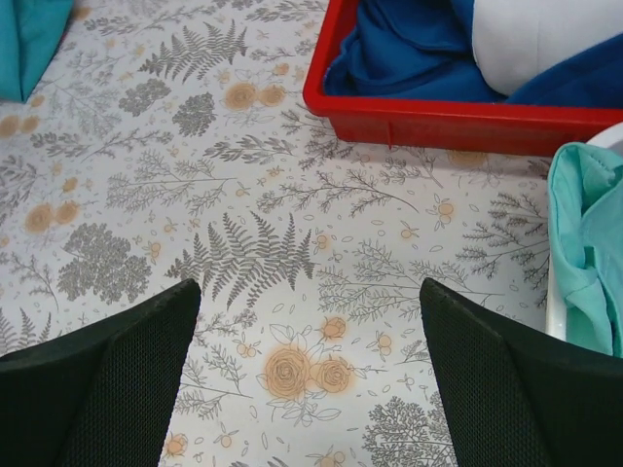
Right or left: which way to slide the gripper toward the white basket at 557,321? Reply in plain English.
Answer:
Compared with the jaws, the white basket at 557,321 is off to the right.
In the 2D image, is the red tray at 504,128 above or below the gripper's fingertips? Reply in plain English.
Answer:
In the 2D image, the red tray at 504,128 is above the gripper's fingertips.
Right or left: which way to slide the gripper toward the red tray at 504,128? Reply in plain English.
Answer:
Compared with the jaws, the red tray at 504,128 is off to the right.
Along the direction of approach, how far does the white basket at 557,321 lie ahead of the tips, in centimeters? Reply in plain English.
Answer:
The white basket at 557,321 lies ahead of the gripper tips, along the gripper axis, by 2.2 centimeters.
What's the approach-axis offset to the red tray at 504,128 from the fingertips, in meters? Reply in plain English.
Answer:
For the fingertips to be even with the red tray at 504,128, the arm must advance 0.185 meters.
